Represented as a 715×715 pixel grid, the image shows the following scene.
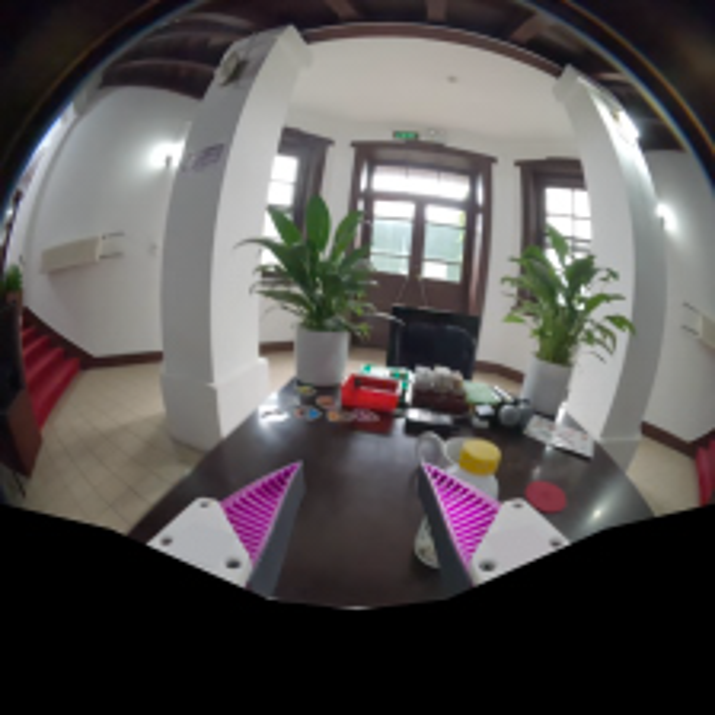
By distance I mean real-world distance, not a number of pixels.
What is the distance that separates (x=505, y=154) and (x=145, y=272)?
4.69 metres

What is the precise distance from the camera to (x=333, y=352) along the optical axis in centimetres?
75.9

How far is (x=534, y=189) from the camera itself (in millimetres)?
2579

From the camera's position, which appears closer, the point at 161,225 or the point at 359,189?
the point at 161,225

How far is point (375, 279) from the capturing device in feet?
12.08

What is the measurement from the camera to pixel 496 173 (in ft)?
8.79

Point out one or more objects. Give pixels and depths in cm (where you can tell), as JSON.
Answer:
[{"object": "dark box", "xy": [432, 336], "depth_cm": 117.2}, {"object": "clear container", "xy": [477, 486]}, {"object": "dark table", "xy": [352, 528], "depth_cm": 31.9}, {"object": "yellow cup", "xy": [480, 461], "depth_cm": 22.2}, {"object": "wooden door", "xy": [419, 225], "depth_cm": 337.4}]

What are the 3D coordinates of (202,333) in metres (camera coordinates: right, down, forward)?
(-0.778, -0.114, 1.239)

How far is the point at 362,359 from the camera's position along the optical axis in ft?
10.84

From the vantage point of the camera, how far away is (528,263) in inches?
26.01

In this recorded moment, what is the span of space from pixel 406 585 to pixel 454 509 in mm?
236

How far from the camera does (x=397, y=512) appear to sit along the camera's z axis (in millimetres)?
353

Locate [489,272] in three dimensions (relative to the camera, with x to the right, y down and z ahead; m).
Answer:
(1.631, -1.038, 3.091)

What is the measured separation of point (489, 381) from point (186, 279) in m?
3.15

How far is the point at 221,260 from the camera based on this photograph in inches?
47.25

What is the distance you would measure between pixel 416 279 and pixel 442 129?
2216 mm

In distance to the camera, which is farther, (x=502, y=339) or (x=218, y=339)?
(x=502, y=339)

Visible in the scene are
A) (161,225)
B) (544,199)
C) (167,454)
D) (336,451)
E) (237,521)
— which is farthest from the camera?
(544,199)
